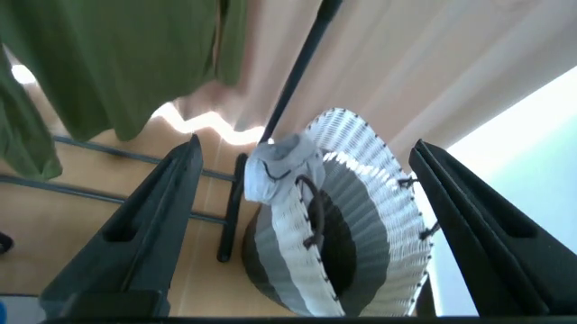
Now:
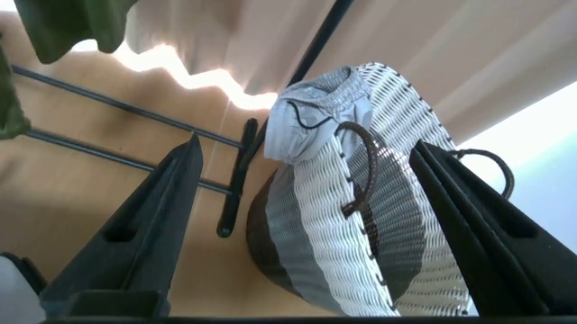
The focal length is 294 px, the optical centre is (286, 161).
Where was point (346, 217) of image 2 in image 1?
[307, 248]
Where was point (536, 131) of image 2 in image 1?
[491, 148]
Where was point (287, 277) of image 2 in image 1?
[276, 293]
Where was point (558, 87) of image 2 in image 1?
[504, 109]
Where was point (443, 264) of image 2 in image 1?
[400, 275]
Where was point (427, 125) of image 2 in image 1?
[384, 157]
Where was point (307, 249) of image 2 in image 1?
[286, 272]
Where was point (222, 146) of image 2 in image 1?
[216, 181]
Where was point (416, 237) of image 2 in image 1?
[383, 252]
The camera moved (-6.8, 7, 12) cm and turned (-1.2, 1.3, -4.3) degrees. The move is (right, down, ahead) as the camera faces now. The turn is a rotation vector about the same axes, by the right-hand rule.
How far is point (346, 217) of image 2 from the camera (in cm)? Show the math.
Same point in image 1: (307, 248)
Lens distortion: small
Corrected for the turn = (307, 248) rotated by (1.2, -1.3, 4.3) degrees = (294, 242)
Shift in x = 294 - 346 = -52 px
Pixels from centre = 294 - 286 = 8 px
Depth = (focal length * move right - pixels from centre * move ahead) / shift = (294 * (-6.8) - 8 * 12) / (-52) = (-1999.2 - 96) / (-52) = -2095.2 / (-52) = 40.3 cm
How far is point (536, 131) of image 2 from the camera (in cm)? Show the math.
Same point in image 1: (491, 148)
Lens distortion: small
Corrected for the turn = (491, 148) rotated by (1.2, -1.3, 4.3) degrees = (482, 157)
Shift in x = 482 - 536 = -54 px
Pixels from centre = 482 - 286 = 196 px
Depth = (focal length * move right - pixels from centre * move ahead) / shift = (294 * (-6.8) - 196 * 12) / (-54) = (-1999.2 - 2352) / (-54) = -4351.2 / (-54) = 80.6 cm
